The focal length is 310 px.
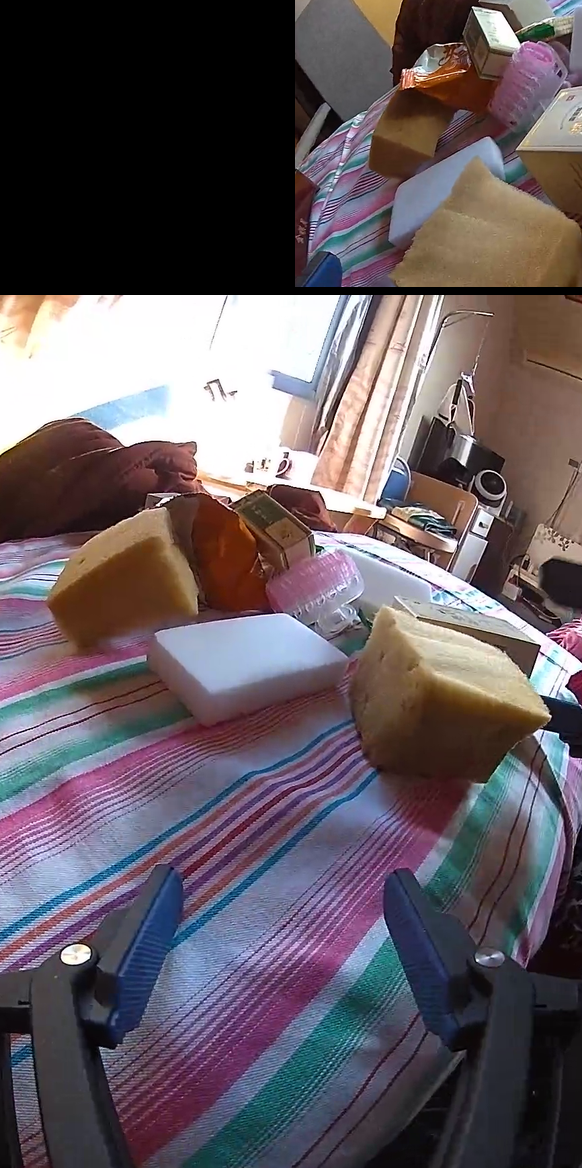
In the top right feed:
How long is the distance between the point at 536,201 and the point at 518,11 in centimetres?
28.1

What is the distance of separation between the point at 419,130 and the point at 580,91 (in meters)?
0.149

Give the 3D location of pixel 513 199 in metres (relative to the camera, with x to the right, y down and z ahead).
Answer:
(0.030, 0.022, 0.121)

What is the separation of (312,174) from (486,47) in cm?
43.0

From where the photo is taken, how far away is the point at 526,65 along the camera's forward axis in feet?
0.646

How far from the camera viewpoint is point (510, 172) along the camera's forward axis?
21.5 cm

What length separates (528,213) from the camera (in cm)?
11.2

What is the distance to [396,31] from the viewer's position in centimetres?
58.8

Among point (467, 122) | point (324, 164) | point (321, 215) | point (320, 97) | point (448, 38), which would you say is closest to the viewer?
point (467, 122)

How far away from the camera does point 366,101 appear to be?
113.7cm

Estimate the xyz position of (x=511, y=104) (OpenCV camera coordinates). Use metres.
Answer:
(0.052, -0.029, 0.219)

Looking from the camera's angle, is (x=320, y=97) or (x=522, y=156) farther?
(x=320, y=97)

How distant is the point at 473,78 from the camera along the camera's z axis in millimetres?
247

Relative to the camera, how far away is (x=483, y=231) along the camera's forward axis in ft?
0.389

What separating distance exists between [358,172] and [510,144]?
0.757 feet

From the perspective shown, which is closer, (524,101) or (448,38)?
(524,101)

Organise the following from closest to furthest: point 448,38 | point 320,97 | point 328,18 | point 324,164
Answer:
point 448,38 → point 324,164 → point 328,18 → point 320,97

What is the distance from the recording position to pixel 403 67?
0.581 meters

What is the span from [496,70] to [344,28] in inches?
37.33

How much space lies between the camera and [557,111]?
14.6 cm

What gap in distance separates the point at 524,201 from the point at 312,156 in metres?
0.587

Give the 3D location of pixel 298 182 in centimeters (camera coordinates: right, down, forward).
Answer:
(-20.6, 5.5, 42.4)

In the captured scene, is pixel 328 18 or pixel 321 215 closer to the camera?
pixel 321 215
